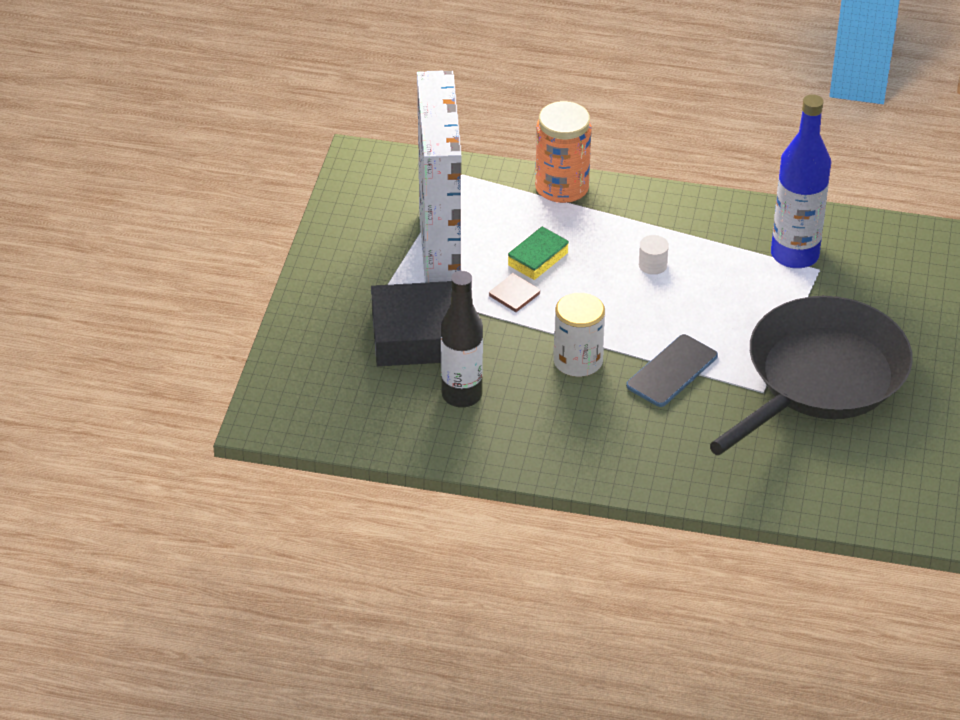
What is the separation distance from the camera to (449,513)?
15.768 ft

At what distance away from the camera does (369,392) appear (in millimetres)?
3839

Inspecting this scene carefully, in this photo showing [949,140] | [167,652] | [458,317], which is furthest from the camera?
[949,140]

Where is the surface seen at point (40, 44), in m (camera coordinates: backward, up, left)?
(-5.805, 0.703, 0.979)

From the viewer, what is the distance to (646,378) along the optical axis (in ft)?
12.621

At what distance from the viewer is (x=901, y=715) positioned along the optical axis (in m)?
4.477

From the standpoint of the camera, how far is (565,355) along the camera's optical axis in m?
3.837

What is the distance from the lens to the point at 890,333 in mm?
3884

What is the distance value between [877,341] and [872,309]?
0.049 metres

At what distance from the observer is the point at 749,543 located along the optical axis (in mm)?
4757

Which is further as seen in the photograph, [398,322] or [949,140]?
[949,140]

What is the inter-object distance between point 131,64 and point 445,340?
223.1cm

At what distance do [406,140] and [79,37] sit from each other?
0.819 m

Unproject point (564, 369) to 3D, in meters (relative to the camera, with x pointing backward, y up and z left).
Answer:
(-3.858, -0.014, -0.125)

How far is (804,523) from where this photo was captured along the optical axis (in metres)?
3.658

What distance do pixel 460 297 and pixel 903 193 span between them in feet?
6.593
